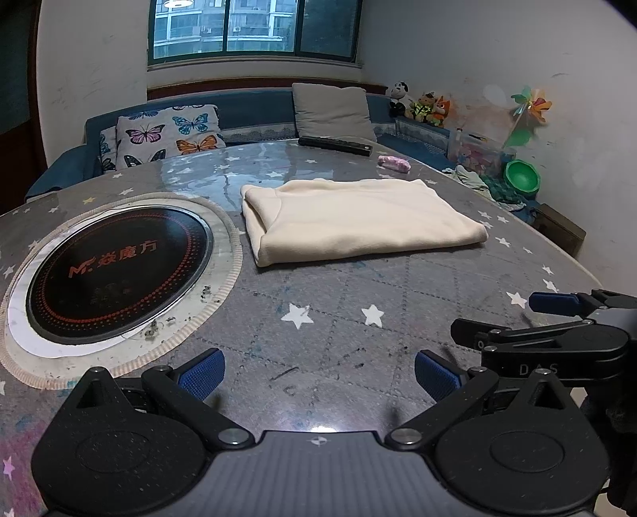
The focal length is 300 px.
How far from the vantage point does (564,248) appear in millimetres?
1286

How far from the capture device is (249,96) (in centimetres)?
160.6

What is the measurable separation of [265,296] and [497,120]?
211.1cm

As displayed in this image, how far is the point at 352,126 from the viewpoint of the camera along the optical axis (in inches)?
74.70

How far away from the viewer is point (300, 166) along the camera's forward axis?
0.50 m

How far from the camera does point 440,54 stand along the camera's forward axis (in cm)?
168.2

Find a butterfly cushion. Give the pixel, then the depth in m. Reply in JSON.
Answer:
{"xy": [167, 135], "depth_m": 1.241}

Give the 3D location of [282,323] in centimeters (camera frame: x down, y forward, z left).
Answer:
(3.3, 22.0, 2.8)

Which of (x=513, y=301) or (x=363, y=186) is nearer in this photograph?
(x=513, y=301)

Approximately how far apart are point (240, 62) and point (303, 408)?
104.34 inches

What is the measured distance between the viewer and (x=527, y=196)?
1.45m

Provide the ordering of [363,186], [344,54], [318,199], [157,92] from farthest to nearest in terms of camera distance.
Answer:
[344,54] → [157,92] → [363,186] → [318,199]

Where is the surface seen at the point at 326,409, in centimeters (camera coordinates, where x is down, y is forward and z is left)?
(8.0, 16.9, -0.3)

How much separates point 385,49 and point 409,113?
0.82m

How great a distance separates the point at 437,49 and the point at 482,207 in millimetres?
2190

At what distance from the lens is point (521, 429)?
0.05m

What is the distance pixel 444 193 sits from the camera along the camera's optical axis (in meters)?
0.47

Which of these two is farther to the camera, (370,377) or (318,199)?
(318,199)
